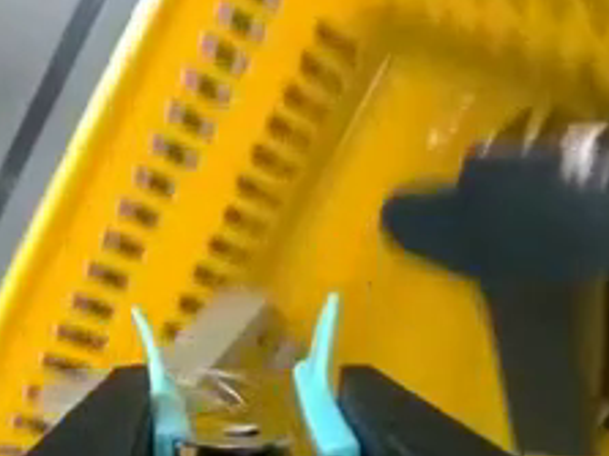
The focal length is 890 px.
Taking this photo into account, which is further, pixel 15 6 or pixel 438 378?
pixel 15 6

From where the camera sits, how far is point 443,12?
17.7 cm

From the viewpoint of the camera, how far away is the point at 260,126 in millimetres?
190

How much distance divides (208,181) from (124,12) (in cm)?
151.6

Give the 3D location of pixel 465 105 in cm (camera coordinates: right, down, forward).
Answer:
(3.2, -2.5, 18.8)

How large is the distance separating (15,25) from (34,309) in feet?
5.871

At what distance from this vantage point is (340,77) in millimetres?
194

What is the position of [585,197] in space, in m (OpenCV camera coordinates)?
(0.042, -0.005, 0.144)

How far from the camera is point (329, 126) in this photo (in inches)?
7.78

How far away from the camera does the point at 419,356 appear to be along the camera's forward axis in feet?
0.597

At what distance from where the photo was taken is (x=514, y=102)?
0.601 ft

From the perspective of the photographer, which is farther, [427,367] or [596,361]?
[427,367]

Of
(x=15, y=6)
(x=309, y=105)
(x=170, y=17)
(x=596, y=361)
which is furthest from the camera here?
(x=15, y=6)

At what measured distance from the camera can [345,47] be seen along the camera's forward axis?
7.56 inches

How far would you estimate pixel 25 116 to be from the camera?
172.2cm

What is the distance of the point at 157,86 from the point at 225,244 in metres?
0.040

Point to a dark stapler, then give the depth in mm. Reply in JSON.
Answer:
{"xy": [558, 263], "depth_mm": 145}

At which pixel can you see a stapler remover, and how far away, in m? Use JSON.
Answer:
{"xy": [241, 451], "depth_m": 0.089}
